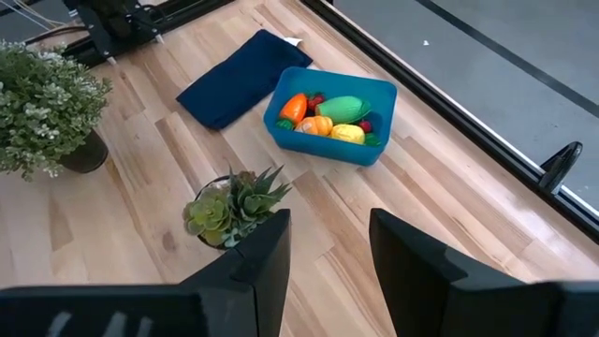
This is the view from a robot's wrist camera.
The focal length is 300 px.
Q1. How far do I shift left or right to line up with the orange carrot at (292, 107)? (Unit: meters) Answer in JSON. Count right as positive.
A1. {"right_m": -0.034}

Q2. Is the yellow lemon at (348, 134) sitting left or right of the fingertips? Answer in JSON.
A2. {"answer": "right"}

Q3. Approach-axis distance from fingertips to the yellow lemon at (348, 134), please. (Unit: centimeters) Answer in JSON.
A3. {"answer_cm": 34.8}

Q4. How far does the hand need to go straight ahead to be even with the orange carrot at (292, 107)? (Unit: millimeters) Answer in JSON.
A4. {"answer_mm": 410}

